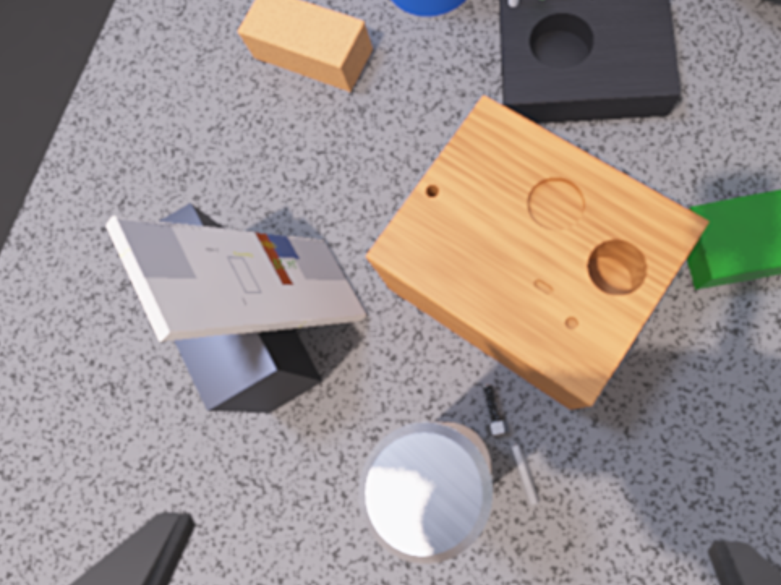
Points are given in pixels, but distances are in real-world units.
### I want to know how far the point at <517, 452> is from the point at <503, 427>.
Approx. 1.9 centimetres

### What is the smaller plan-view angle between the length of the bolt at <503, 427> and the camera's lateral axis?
Approx. 79 deg

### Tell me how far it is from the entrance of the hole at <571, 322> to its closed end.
Approx. 0.4 centimetres

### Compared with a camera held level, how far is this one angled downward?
Approx. 73 deg

